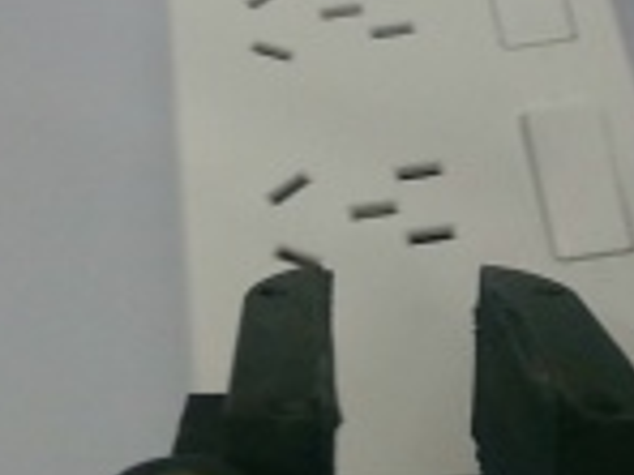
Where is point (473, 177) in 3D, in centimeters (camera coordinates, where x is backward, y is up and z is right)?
(-16.2, 1.0, 2.7)

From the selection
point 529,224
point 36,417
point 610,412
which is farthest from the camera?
point 36,417

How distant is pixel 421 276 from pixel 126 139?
0.081 metres

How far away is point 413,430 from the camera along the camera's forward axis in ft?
0.468

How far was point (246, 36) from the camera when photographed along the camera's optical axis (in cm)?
18.2

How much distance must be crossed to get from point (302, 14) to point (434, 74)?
0.030m

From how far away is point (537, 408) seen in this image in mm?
80

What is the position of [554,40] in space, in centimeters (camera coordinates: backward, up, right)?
(-17.3, 3.6, 4.4)

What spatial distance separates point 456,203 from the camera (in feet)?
0.524

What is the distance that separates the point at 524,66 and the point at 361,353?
62mm

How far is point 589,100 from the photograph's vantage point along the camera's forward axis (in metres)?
0.166

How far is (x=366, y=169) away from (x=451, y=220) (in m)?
0.018

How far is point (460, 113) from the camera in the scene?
0.168 metres

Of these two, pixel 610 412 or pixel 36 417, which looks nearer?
pixel 610 412

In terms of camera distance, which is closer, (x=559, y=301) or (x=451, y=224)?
(x=559, y=301)

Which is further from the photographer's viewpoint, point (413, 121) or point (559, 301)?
point (413, 121)

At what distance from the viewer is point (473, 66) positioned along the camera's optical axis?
0.173m

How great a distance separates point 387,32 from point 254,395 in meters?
0.115

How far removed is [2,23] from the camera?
0.723 feet

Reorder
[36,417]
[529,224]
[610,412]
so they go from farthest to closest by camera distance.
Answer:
[36,417]
[529,224]
[610,412]

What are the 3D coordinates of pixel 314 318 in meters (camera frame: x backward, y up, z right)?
(-0.093, -0.008, 0.000)

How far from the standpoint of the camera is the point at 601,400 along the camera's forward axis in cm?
7.7
